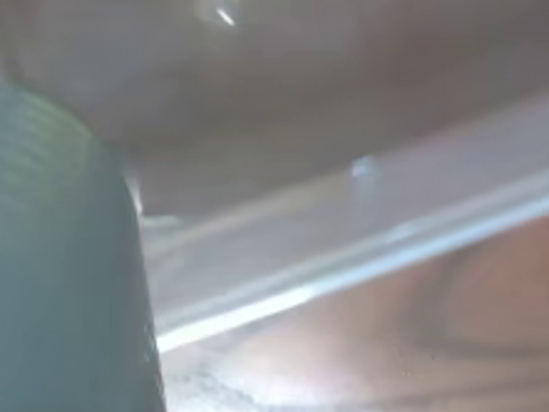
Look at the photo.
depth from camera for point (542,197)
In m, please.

0.349

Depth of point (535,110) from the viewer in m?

0.343

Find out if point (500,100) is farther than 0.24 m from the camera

Yes.

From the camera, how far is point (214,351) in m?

0.340

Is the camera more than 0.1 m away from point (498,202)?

Yes.

